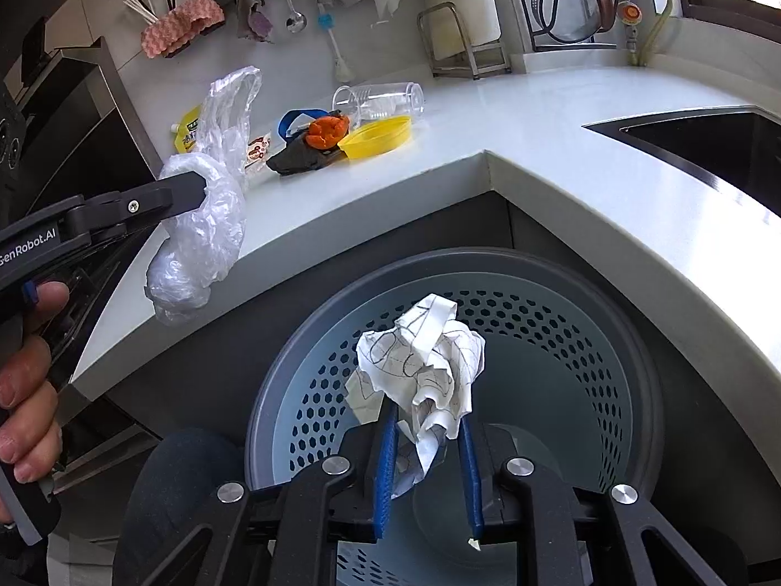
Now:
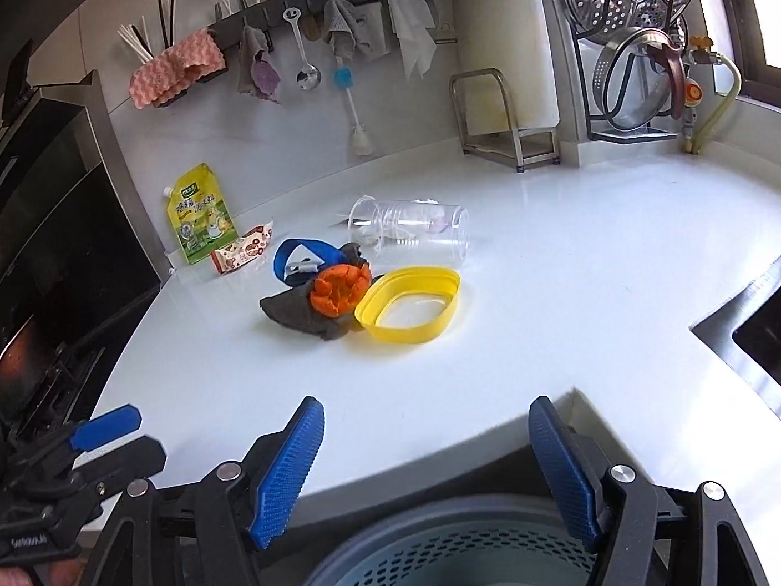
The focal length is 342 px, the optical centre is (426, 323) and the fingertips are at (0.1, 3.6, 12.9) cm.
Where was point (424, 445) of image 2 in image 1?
[381, 184]
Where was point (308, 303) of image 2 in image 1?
[304, 143]
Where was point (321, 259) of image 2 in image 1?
[314, 118]
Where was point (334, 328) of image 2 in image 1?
[323, 160]
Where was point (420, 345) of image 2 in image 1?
[383, 153]
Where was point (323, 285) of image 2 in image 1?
[315, 127]
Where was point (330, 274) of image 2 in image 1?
[320, 120]
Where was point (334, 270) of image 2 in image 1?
[323, 118]
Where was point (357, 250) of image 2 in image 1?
[339, 113]
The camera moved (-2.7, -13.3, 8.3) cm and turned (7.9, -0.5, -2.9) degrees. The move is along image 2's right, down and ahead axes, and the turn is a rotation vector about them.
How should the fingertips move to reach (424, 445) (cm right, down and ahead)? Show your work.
Same point in image 1: (381, 184)
Lens distortion: too large to triangulate
Depth by eye ≈ 16.7 cm
Right of the camera ≈ -0.1 cm
Down from the camera ≈ 6.3 cm
From the fingertips = (right, down, depth) - fingertips = (-0.1, 6.3, 16.7) - (0.1, 3.6, 12.9) = (-0.2, 2.7, 3.8) cm
If I closed now, would that point be between the fingertips? no
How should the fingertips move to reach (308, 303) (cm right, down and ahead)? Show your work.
Same point in image 1: (304, 143)
Lens distortion: too large to triangulate
Depth by eye ≈ 24.1 cm
Right of the camera ≈ -8.7 cm
Down from the camera ≈ -1.5 cm
From the fingertips = (right, down, depth) - fingertips = (-8.7, -1.5, 24.1) - (0.1, 3.6, 12.9) = (-8.8, -5.1, 11.2) cm
If I closed now, would that point be between the fingertips? no
